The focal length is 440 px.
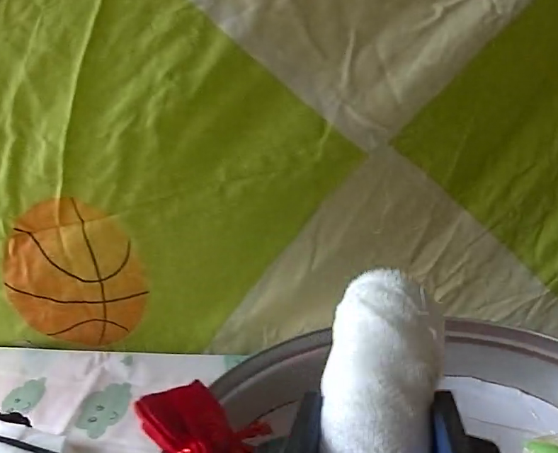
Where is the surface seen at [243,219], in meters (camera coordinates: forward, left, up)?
(0.319, 0.026, 0.005)

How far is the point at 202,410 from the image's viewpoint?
0.171 meters

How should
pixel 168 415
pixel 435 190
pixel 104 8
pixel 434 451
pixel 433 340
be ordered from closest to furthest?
pixel 434 451, pixel 433 340, pixel 168 415, pixel 104 8, pixel 435 190

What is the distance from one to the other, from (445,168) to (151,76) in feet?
0.730

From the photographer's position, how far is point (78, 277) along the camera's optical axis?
336mm

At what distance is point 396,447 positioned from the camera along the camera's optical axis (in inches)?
3.44

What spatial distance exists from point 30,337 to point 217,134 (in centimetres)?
28.2

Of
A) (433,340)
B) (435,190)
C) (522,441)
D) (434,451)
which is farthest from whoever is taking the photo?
(435,190)

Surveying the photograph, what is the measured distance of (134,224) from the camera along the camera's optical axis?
317 millimetres

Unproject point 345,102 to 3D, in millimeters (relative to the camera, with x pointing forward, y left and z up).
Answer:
(282, -41, 84)

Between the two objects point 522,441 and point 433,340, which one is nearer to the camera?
point 433,340

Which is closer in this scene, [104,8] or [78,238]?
[104,8]

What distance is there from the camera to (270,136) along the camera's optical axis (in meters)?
0.292

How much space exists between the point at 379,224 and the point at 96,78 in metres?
0.239

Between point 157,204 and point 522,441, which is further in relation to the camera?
point 157,204

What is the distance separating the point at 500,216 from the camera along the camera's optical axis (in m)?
0.317

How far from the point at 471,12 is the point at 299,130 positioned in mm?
146

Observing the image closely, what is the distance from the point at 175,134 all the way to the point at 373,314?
8.44 inches

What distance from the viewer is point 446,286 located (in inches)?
13.38

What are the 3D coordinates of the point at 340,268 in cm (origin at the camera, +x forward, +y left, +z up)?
(34.2, -4.9, -3.4)

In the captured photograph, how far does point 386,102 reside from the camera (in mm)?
281

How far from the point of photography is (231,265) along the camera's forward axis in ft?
1.113

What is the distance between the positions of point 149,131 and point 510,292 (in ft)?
1.040
